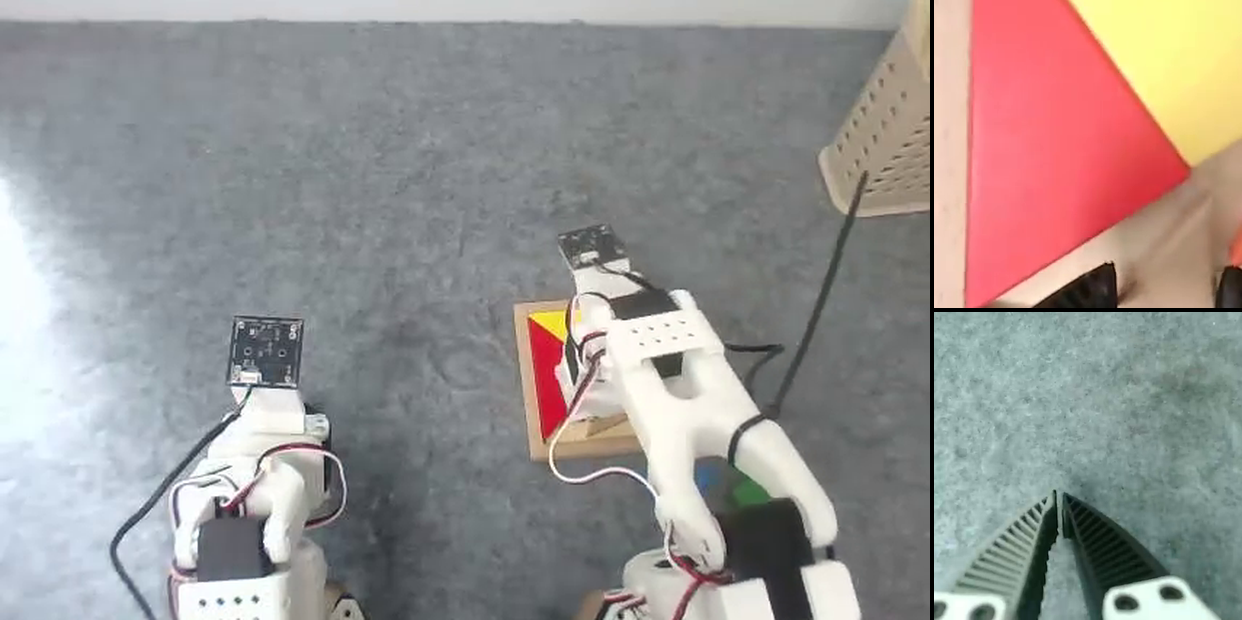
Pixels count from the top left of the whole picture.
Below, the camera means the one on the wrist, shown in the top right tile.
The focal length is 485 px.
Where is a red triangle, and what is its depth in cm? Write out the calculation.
Position in the image: (1049, 138)
Endpoints: (969, 130), (1162, 133)
Size in pixels = sqrt((1162 - 969)^2 + (133 - 130)^2) = 193 px
True size ≈ 4.3 cm
Depth = focal length * true size / size in pixels = 485 * 4.3 / 193 = 10.8 cm
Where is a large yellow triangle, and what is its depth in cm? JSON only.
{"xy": [1231, 32], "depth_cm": 9.6}
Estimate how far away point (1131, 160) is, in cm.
10.9
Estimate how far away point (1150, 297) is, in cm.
13.0
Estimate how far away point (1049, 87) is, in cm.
10.3
